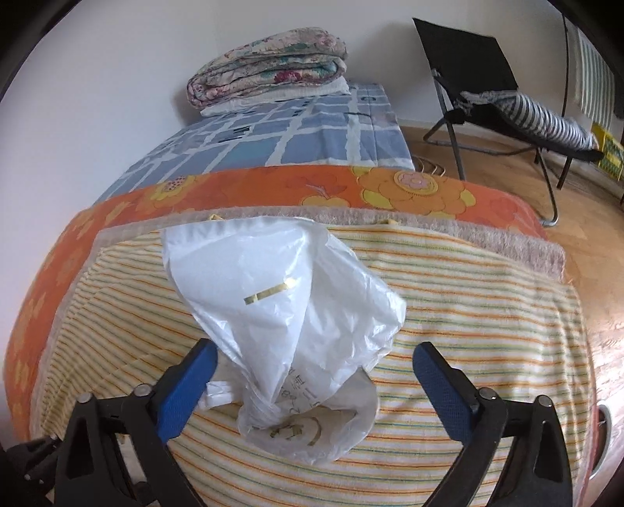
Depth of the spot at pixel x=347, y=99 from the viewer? Somewhere near 70.6 centimeters.
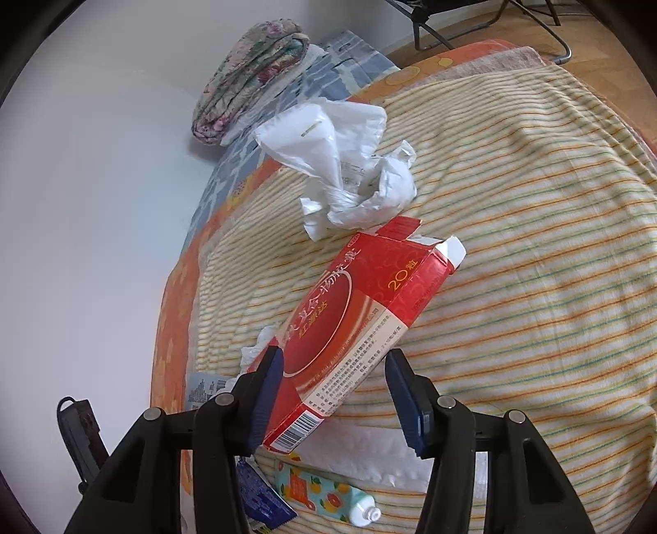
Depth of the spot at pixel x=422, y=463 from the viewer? Somewhere near 10.4 centimeters.
